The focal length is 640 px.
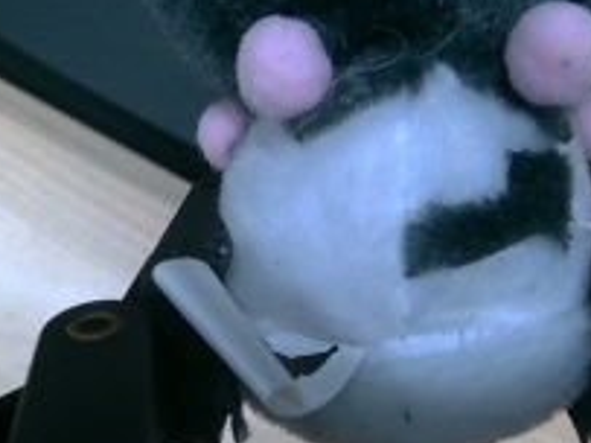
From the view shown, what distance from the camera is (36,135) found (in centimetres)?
24.0

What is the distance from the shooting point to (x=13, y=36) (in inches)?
9.36

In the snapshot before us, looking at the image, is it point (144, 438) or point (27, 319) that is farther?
point (27, 319)

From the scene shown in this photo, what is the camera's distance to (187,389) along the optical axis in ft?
0.260

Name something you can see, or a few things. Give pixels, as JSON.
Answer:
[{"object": "plush toy", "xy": [406, 208]}]

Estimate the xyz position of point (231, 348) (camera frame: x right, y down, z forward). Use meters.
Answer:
(-0.007, 0.014, 0.073)

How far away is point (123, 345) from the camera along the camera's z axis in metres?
0.069

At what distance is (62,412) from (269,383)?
0.073 ft

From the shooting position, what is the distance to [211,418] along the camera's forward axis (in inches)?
3.15

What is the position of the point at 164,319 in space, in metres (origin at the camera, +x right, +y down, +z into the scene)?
(-0.015, 0.012, 0.077)

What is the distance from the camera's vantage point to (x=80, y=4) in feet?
0.773

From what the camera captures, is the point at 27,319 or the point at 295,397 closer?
the point at 295,397

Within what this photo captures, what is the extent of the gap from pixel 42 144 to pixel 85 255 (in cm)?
4.4

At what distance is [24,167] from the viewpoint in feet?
0.791

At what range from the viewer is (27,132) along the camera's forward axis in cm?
24.1

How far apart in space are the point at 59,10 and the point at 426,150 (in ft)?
0.697

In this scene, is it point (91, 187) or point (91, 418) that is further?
point (91, 187)

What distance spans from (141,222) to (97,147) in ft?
0.107
